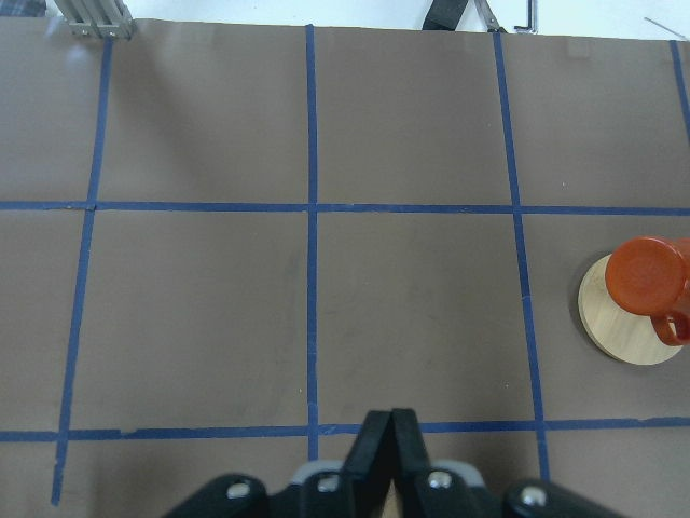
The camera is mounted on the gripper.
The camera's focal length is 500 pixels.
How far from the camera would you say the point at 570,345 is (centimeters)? 54.2cm
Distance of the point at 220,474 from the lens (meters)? 0.489m
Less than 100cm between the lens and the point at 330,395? Yes
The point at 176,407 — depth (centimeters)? 50.1cm
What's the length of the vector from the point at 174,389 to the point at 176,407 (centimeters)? 1.8cm
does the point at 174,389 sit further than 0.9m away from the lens No
